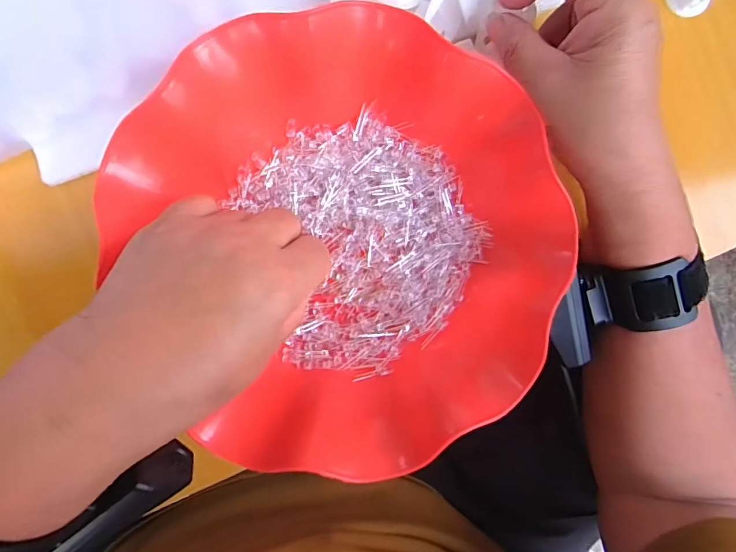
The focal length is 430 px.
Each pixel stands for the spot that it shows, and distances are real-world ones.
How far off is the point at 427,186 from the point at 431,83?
0.059 metres

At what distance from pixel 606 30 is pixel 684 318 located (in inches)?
5.74

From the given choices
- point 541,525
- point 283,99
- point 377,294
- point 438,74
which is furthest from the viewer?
point 541,525

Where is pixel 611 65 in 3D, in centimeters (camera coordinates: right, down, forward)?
(11.1, -9.6, 18.0)

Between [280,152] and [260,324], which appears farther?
[280,152]

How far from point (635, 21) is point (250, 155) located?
208 mm

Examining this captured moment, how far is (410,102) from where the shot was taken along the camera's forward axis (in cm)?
24.0

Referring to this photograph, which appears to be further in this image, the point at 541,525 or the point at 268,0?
the point at 541,525

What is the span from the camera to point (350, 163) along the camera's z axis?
0.261 metres

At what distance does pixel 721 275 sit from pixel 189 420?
3.200ft

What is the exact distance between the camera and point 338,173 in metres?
0.261

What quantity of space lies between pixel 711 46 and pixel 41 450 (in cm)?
41.8

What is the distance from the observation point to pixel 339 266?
27.0cm

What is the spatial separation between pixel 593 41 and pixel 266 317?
0.192 m

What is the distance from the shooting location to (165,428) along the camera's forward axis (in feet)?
0.552

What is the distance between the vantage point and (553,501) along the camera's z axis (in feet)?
1.066

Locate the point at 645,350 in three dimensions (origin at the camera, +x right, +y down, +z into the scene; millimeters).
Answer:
(151, 40, 218)

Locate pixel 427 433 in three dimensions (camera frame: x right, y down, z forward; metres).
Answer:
(0.031, 0.079, 0.216)

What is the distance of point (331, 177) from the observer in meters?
0.262

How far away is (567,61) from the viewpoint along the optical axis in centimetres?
19.1

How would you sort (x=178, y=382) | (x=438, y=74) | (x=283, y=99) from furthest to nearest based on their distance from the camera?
(x=283, y=99) → (x=438, y=74) → (x=178, y=382)

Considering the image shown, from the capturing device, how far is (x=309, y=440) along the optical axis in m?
0.223

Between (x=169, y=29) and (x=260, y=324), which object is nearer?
(x=260, y=324)
